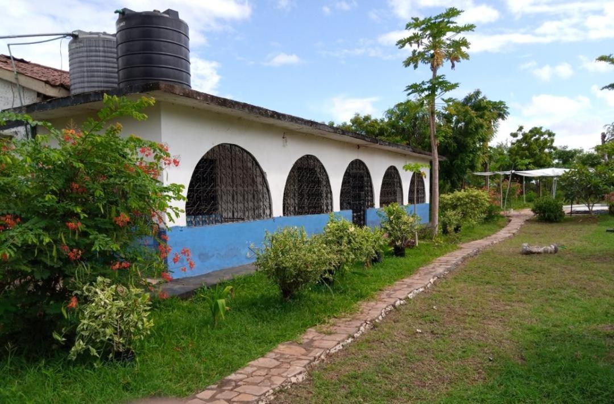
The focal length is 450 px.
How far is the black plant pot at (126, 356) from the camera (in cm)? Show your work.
Endpoints: (113, 359), (135, 353)
Physical size ≈ 17.5 cm
Apparent size = √((135 − 113)² + (359 − 353)²) = 23 px
Depth = focal length × physical size ÷ apparent size = 450 × 17.5 ÷ 23 = 342.4 cm
